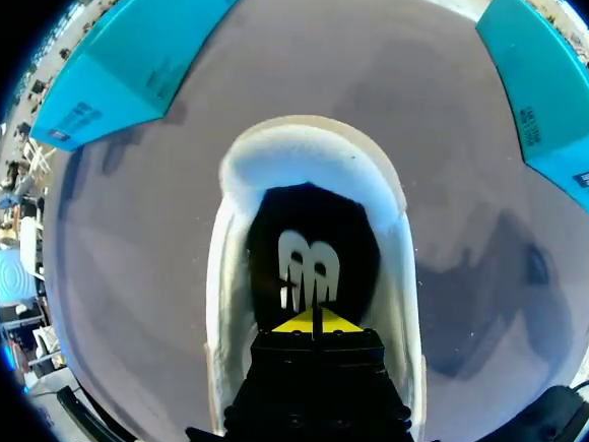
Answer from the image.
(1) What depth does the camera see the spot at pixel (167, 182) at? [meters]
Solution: The spot at pixel (167, 182) sits about 0.180 m away.
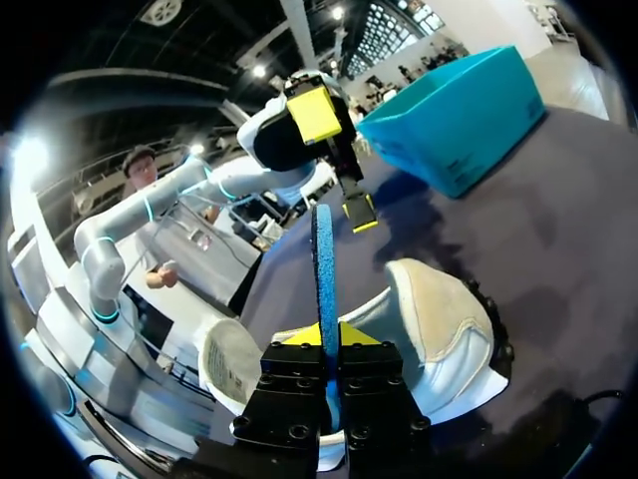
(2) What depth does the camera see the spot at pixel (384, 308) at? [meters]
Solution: The spot at pixel (384, 308) sits about 0.124 m away.
